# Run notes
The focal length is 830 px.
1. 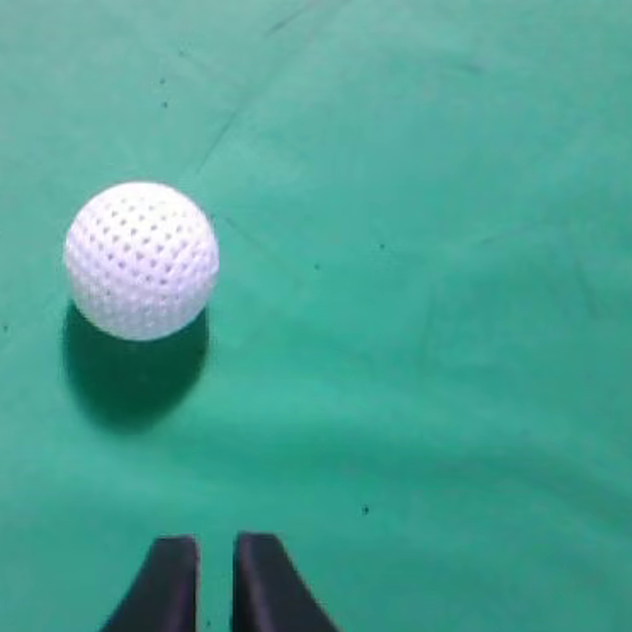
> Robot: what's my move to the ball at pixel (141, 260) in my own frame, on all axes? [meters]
left 0.02, up 0.03 and forward 0.09
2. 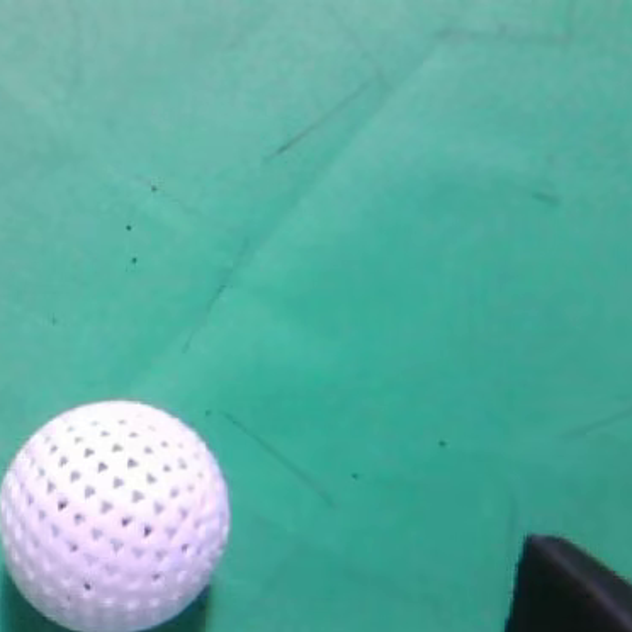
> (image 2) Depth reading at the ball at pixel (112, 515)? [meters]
0.12
